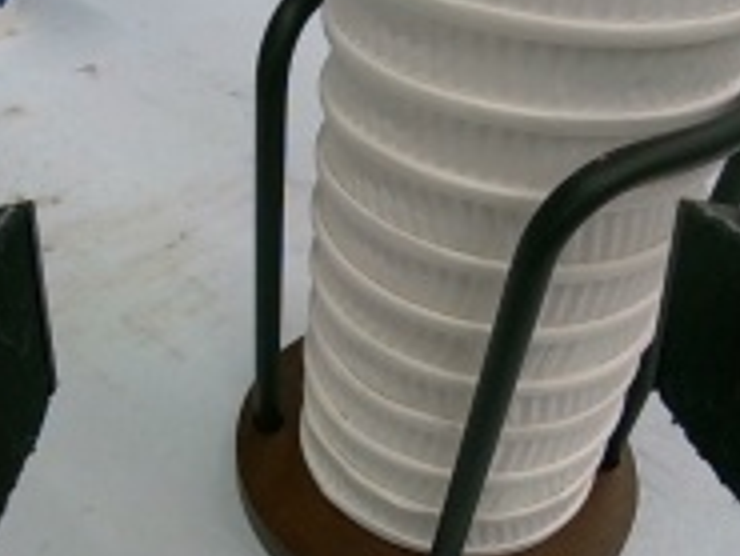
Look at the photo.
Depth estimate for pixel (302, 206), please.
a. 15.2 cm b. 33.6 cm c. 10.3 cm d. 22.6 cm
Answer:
b
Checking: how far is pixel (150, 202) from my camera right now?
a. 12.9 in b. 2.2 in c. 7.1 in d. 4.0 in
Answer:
a
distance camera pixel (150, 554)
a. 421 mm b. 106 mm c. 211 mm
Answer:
c
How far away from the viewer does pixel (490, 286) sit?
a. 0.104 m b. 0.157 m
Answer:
b
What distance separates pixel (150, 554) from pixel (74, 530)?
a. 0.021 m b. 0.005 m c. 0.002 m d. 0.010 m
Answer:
a
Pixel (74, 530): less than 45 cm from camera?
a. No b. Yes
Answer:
b
